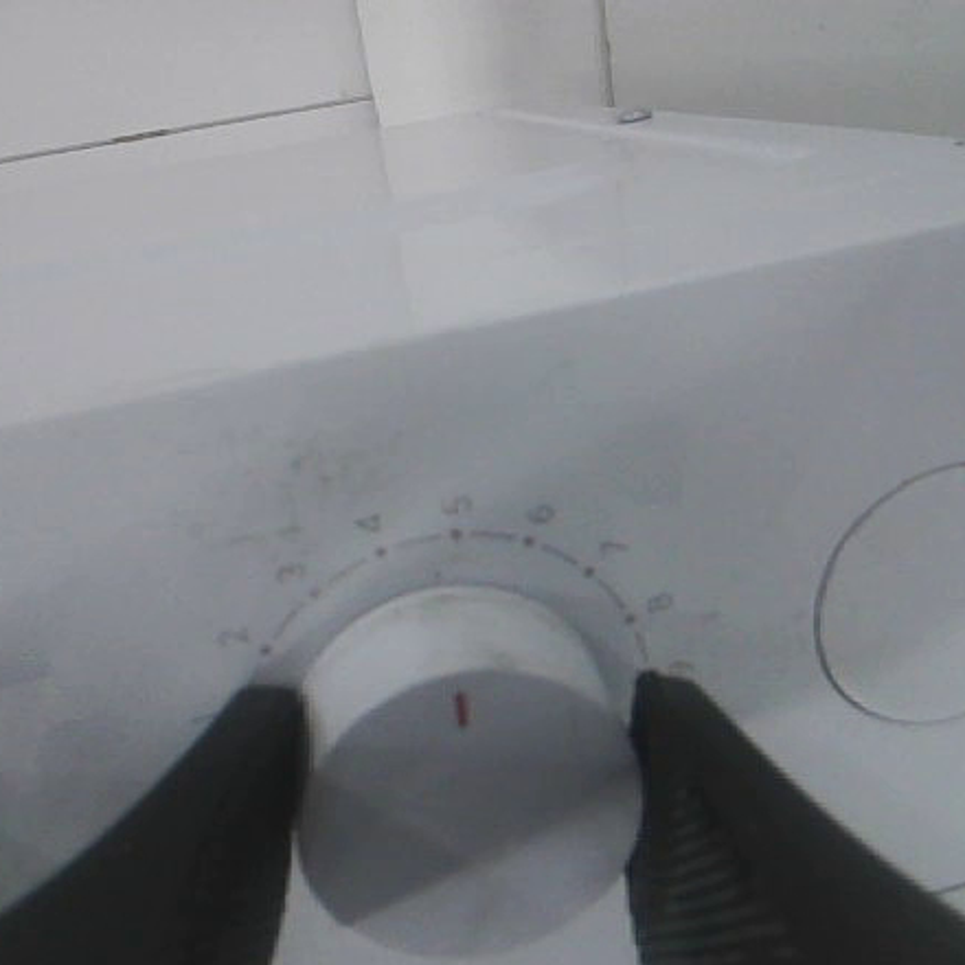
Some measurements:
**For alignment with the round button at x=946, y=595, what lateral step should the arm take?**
right 60 millimetres

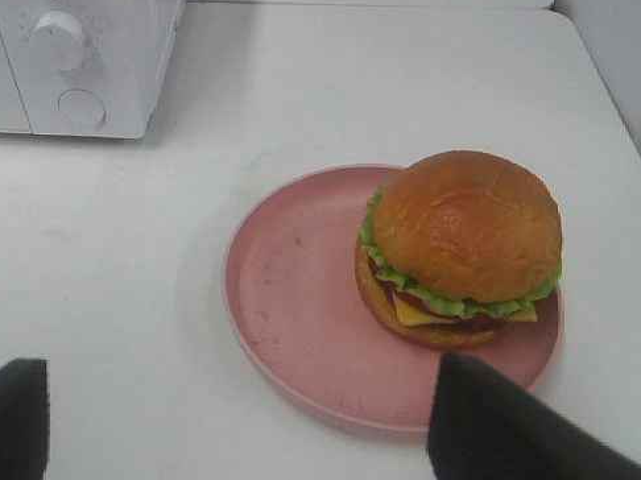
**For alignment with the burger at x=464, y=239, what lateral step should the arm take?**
right 124 millimetres

